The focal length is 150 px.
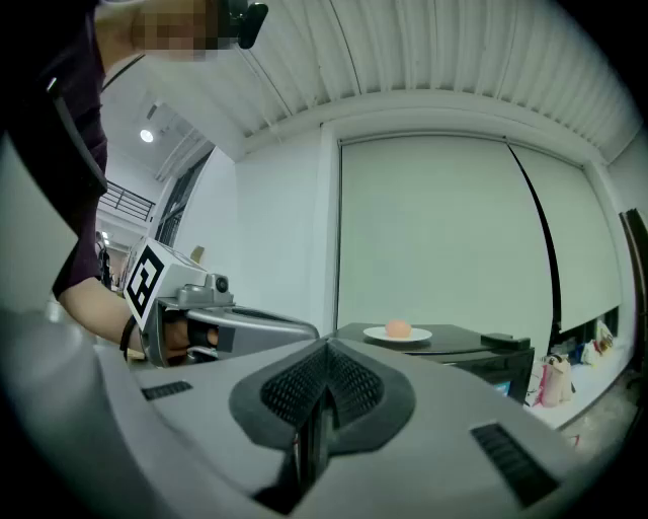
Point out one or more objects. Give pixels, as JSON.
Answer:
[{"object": "plate", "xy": [379, 335]}]

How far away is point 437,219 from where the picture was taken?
85.6 cm

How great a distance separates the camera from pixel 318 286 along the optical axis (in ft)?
2.617

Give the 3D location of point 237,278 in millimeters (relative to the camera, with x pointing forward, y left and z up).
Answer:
(1069, 684, -127)

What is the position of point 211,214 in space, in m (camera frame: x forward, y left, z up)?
(1.445, 1.306, 0.533)

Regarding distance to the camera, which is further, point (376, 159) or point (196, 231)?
point (196, 231)

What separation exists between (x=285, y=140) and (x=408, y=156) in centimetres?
121.0

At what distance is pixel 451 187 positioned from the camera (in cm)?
86.4

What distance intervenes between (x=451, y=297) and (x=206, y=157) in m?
5.902

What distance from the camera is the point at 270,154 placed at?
1.321m

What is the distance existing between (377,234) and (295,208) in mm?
582

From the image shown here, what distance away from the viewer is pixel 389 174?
1.031m

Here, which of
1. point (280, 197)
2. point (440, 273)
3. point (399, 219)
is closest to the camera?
point (440, 273)

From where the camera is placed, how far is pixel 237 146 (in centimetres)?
138.1

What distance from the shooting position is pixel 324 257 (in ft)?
2.707

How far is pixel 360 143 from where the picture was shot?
1186mm

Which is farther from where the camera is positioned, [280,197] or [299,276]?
[280,197]

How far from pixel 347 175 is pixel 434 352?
4.151ft
